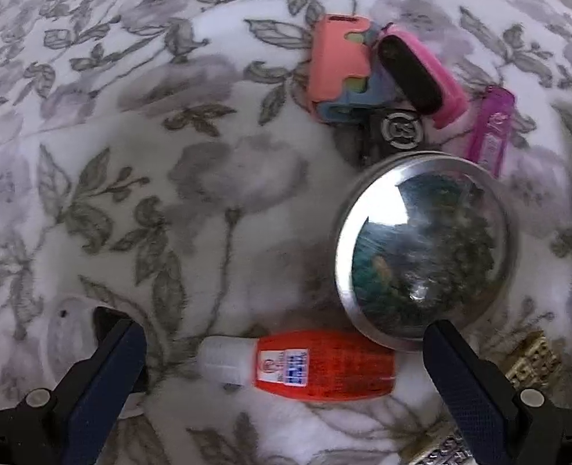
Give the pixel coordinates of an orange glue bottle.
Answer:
(324, 366)

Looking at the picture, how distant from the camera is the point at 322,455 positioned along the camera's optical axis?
0.125 meters

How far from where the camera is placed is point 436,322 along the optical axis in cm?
10.5

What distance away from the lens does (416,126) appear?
0.143 meters

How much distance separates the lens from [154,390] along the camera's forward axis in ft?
0.455

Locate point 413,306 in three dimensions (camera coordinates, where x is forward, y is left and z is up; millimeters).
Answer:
(113, -43, -25)

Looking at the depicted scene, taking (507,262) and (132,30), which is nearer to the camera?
(507,262)

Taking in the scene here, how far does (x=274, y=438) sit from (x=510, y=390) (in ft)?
0.314

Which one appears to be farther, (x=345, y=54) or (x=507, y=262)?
(x=345, y=54)

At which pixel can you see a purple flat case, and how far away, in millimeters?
(493, 128), 159 millimeters

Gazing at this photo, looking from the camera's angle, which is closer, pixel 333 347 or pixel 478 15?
pixel 333 347

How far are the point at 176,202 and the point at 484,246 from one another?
0.137 meters

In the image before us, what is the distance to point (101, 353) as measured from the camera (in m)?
0.087

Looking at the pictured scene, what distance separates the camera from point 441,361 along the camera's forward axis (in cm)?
9.7

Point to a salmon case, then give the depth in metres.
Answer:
(339, 64), 0.167 metres

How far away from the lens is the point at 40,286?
0.158m

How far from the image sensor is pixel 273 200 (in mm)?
165

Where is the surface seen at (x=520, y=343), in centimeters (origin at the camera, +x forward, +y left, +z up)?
(13.2, -10.7, -5.1)

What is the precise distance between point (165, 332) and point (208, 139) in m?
0.099

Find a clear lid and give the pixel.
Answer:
(423,244)

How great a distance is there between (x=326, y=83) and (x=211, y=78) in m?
0.073
